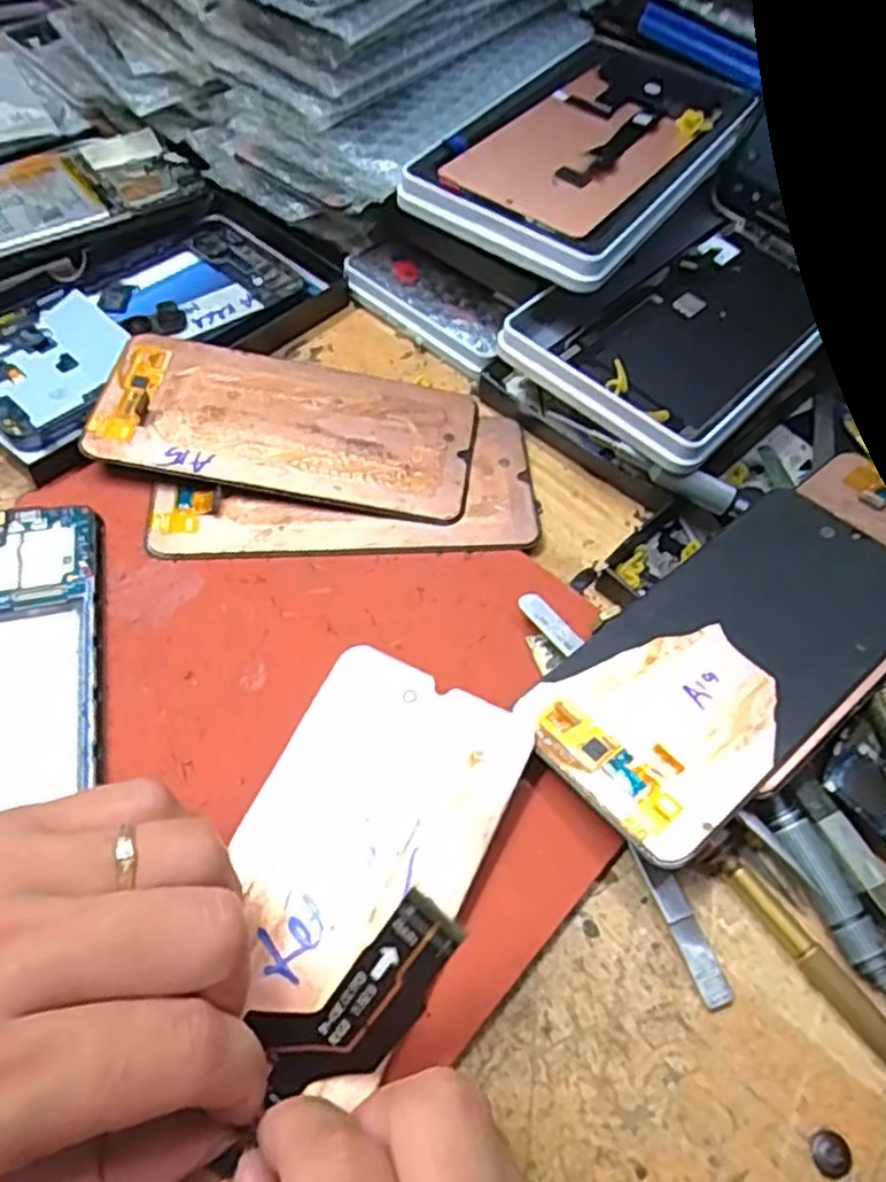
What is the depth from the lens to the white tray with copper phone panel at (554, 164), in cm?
36.3
